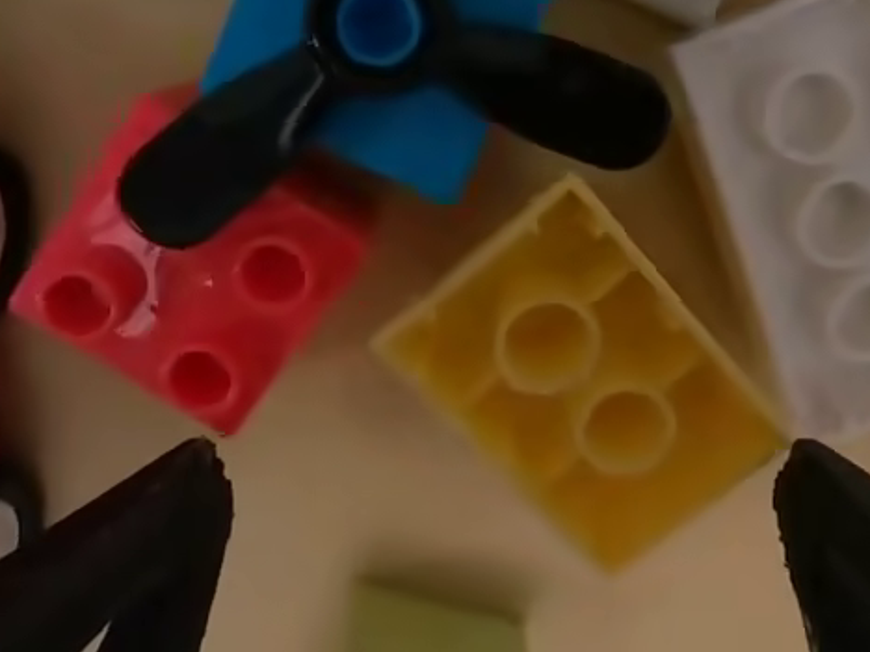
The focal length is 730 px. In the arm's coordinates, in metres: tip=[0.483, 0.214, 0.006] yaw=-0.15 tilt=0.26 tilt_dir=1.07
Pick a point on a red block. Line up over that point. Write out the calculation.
Red block: pixel (199, 268)
Going straight down, the gripper lands at: (496, 475)
Gap right in the picture ≈ -0.036 m
Gap up in the picture ≈ 0.029 m
Picture right, in the arm's axes = (cos(yaw), sin(yaw)) = (cos(-0.15), sin(-0.15)) = (0.989, -0.149)
Picture up, in the arm's axes = (-sin(yaw), cos(yaw)) = (0.149, 0.989)
Move = gap right * picture right + gap up * picture up = -0.036 * (0.989, -0.149) + 0.029 * (0.149, 0.989) = (-0.031, 0.034) m
Goal = tip + move = (0.483, 0.214) + (-0.031, 0.034) = (0.452, 0.248) m
Distance to move = sqrt((-0.031)^2 + 0.034^2) = 0.046 m
Lined up before moving (within 0.02 m)? 0.046 >= 0.02, so no
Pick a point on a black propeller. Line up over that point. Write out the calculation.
Black propeller: pixel (378, 25)
Going straight down, the gripper lands at: (496, 475)
Gap right in the picture ≈ -0.013 m
Gap up in the picture ≈ 0.058 m
Picture right, in the arm's axes = (cos(yaw), sin(yaw)) = (cos(-0.15), sin(-0.15)) = (0.989, -0.149)
Picture up, in the arm's axes = (-sin(yaw), cos(yaw)) = (0.149, 0.989)
Move = gap right * picture right + gap up * picture up = -0.013 * (0.989, -0.149) + 0.058 * (0.149, 0.989) = (-0.004, 0.059) m
Goal = tip + move = (0.483, 0.214) + (-0.004, 0.059) = (0.479, 0.273) m
Distance to move = sqrt((-0.004)^2 + 0.059^2) = 0.059 m
Lined up before moving (within 0.02 m)? 0.059 >= 0.02, so no
